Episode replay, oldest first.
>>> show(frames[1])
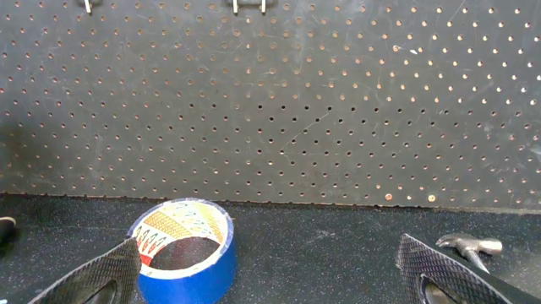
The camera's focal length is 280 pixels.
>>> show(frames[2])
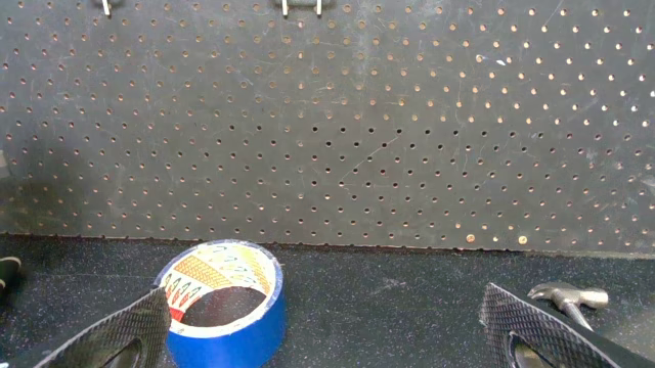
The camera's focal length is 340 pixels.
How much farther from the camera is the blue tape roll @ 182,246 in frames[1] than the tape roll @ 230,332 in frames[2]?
85 millimeters
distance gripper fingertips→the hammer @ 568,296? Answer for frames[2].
Around 253 millimeters
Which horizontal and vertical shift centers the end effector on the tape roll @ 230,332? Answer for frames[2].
Left: 57 millimeters, down: 95 millimeters
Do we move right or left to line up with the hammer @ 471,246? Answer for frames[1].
Right
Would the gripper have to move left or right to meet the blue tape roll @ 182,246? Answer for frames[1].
Left
